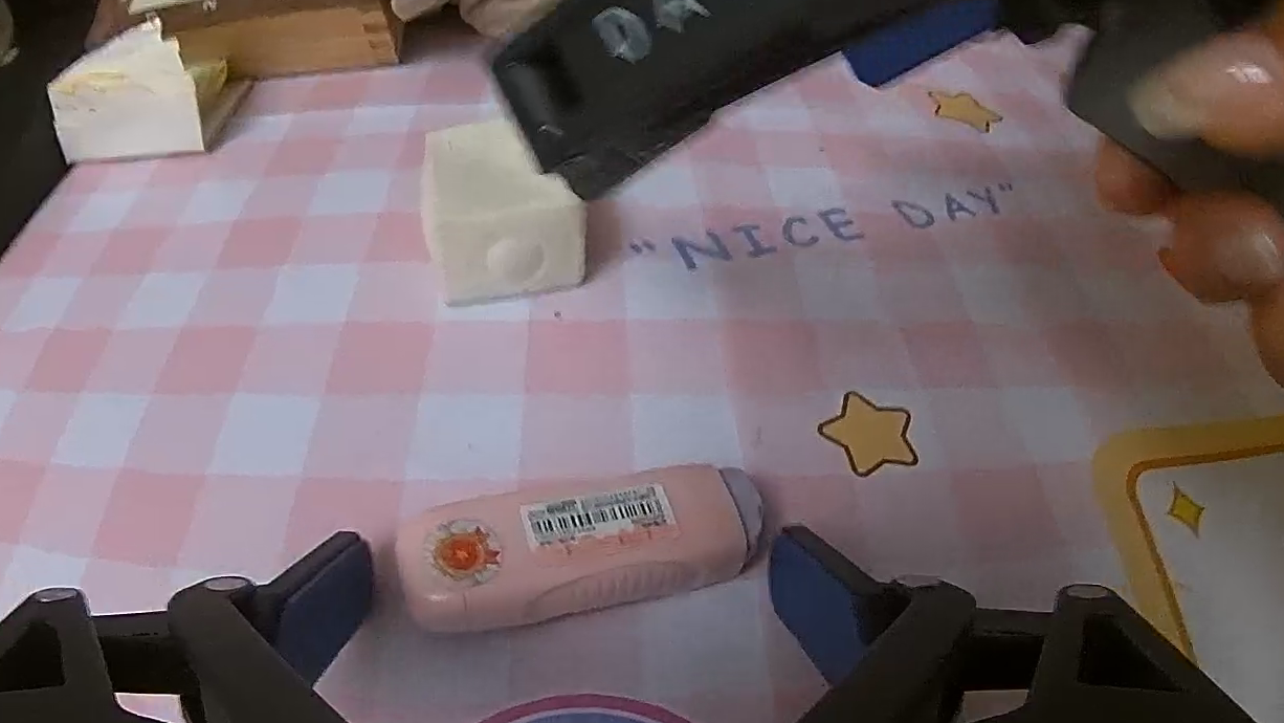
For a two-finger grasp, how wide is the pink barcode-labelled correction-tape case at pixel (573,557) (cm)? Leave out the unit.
2.7
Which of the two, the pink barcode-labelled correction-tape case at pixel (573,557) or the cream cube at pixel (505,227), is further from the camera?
cream cube
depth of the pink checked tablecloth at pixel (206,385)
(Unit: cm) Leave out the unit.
19.9
